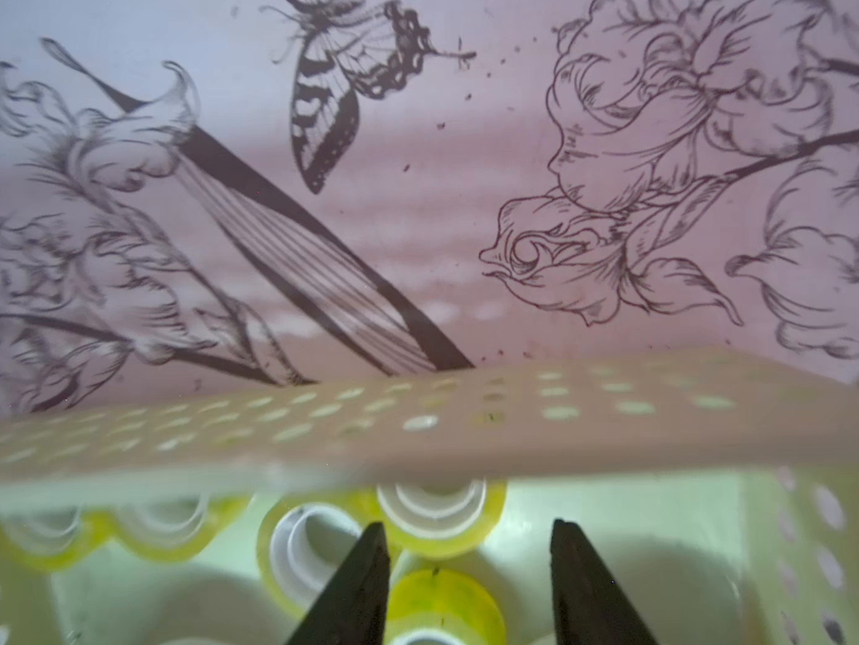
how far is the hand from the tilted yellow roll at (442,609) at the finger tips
6.2 cm
